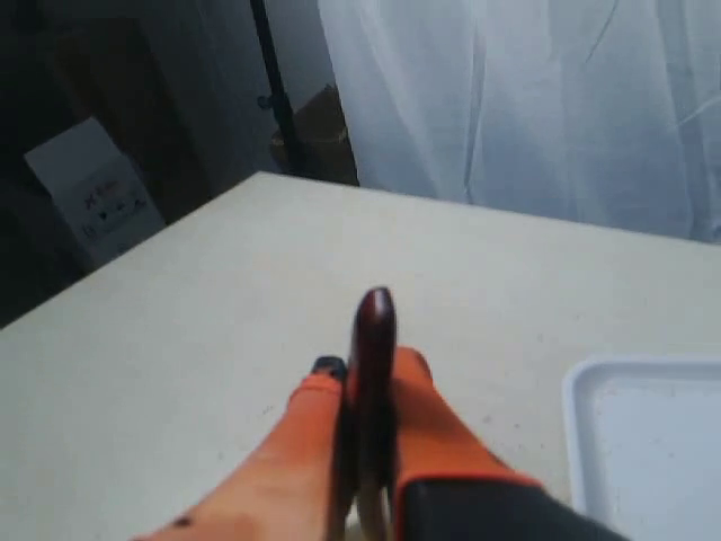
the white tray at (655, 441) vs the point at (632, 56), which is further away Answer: the point at (632, 56)
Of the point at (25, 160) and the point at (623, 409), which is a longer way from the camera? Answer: the point at (25, 160)
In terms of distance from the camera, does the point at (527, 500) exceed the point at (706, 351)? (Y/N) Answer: N
